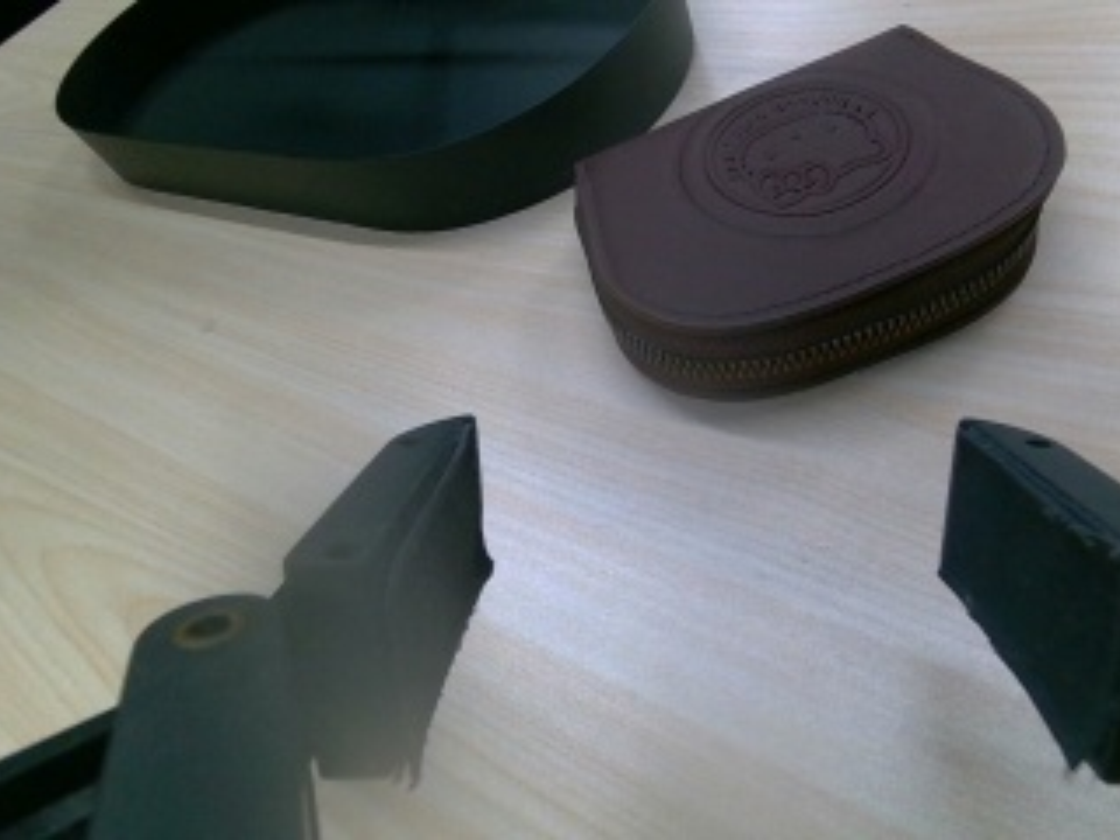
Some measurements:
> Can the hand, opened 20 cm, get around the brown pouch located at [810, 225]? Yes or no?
Yes.
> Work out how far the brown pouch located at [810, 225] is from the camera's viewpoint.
16.6 cm.
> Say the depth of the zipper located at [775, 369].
16.4 cm.
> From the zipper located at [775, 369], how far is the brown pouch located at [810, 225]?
3.2 cm.
